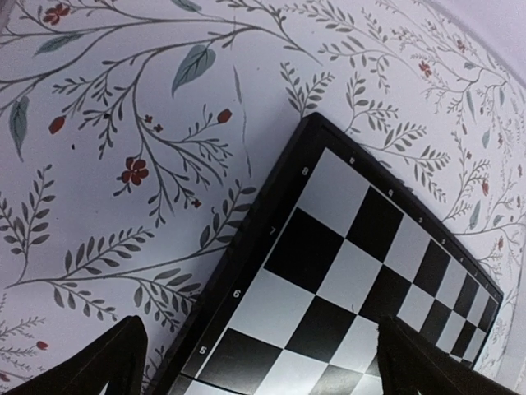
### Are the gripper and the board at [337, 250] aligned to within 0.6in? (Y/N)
N

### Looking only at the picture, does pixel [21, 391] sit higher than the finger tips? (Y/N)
N

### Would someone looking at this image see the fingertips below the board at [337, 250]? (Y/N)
Y

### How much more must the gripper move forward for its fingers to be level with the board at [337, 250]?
4.6cm

